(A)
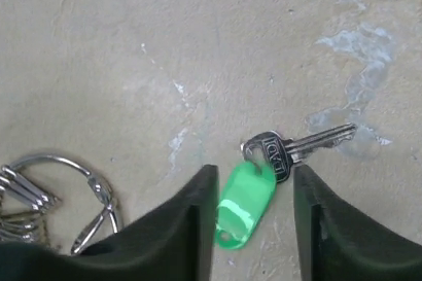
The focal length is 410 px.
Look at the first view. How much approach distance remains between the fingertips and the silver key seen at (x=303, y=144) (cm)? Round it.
3
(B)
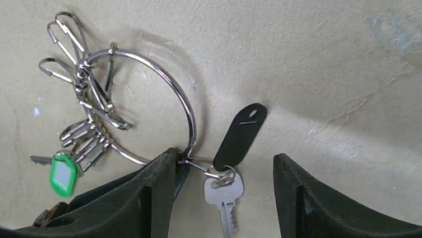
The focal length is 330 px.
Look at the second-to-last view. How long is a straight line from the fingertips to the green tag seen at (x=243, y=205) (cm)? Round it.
4
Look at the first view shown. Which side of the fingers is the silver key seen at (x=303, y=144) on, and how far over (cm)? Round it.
2 to the right
